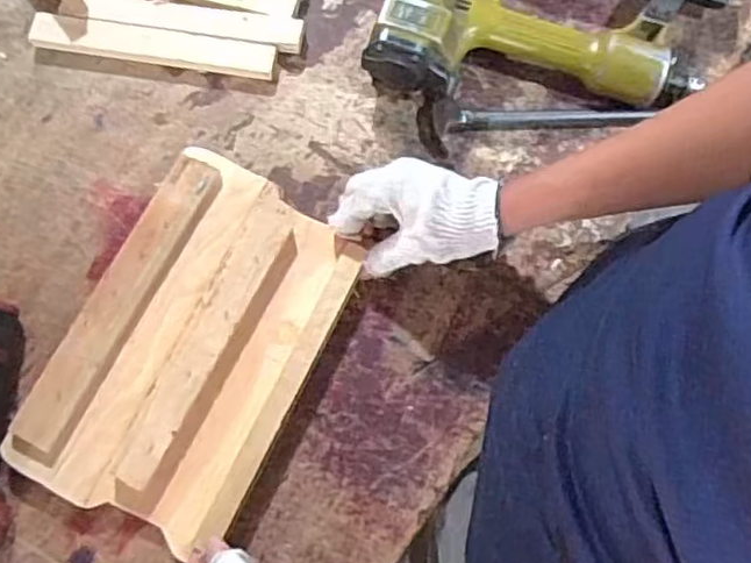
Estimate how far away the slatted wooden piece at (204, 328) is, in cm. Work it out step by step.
Endpoints: (264, 177), (84, 509)
Physical size ≈ 30.2 cm
Size in pixels = √((264 − 84)² + (509 − 177)²) = 378 px
Focal length ≈ 730 px
Depth = focal length × physical size / size in pixels = 730 × 30.2 / 378 = 58.3 cm
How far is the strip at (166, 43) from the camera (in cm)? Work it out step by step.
Endpoints: (30, 29), (275, 67)
Physical size ≈ 23.3 cm
Size in pixels = √((275 − 30)² + (67 − 29)²) = 248 px
Depth = focal length × physical size / size in pixels = 730 × 23.3 / 248 = 68.6 cm
